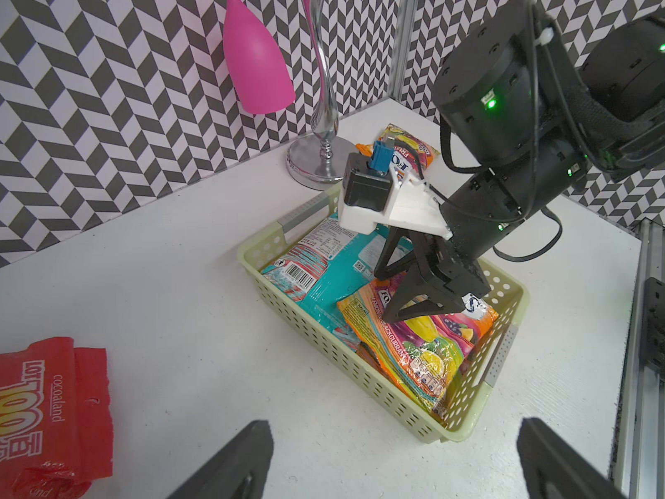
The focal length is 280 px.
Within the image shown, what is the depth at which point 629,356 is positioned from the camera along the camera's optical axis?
33.2cm

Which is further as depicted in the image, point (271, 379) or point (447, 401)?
point (271, 379)

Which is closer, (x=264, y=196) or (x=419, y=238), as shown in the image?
(x=419, y=238)

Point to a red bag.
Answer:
[40, 411]

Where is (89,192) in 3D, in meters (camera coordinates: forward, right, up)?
(0.448, -0.323, 0.071)

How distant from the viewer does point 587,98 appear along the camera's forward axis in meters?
0.146

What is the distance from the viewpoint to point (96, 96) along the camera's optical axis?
15.93 inches

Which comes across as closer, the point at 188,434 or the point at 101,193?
the point at 188,434

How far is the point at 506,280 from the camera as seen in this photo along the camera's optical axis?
0.326 metres

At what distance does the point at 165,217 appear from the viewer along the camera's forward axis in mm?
491

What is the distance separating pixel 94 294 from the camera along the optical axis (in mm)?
400

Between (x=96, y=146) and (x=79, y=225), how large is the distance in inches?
4.25

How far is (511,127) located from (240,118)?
488 millimetres

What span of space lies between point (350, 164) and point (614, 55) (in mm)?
174

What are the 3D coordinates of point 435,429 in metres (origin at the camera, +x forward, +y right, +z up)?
(0.230, 0.092, -0.150)

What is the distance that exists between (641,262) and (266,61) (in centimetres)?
72.6

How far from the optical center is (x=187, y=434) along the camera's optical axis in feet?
0.970

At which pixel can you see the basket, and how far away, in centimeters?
[326,345], 30.7 centimeters

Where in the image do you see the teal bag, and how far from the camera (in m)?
(338, 276), 0.338 m

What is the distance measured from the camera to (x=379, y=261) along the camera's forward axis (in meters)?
0.310
